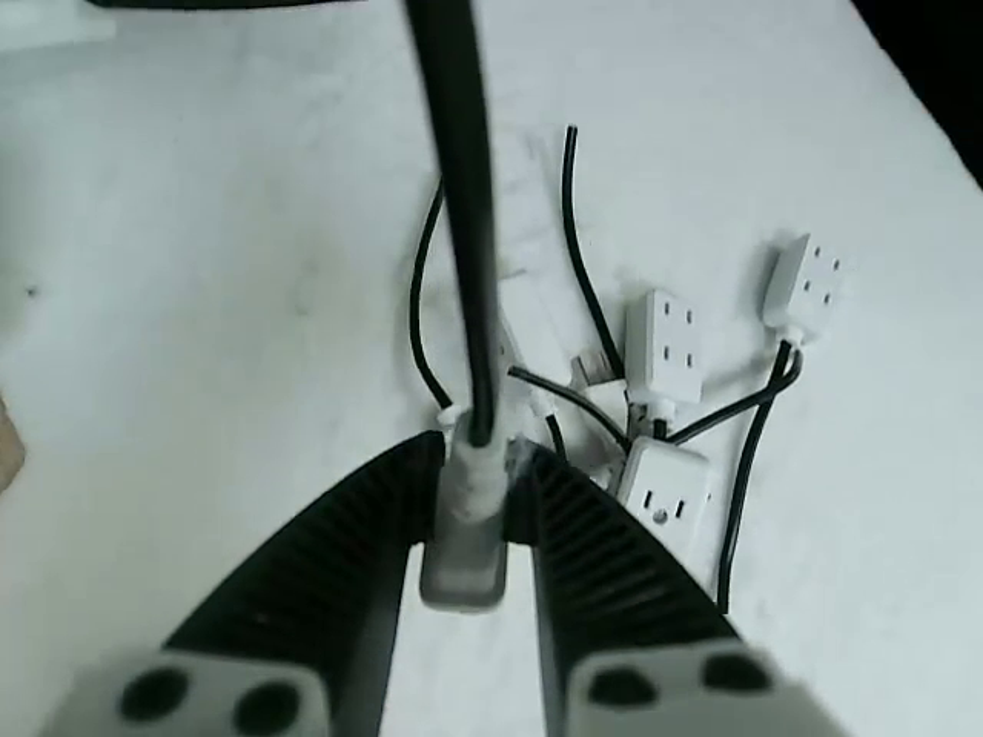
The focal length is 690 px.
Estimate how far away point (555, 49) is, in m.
0.352
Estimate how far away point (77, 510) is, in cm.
23.3
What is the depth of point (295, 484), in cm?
25.6
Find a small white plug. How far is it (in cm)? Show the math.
Location: (664, 490)
Edge pixels: (620, 488), (702, 513)
Size in the image = √((702 - 620)² + (513 - 488)²) = 86 px
Physical size ≈ 3.1 cm
Distance from the camera = focal length · physical size / size in the image = 690 · 3.1 / 86 = 24.9 cm
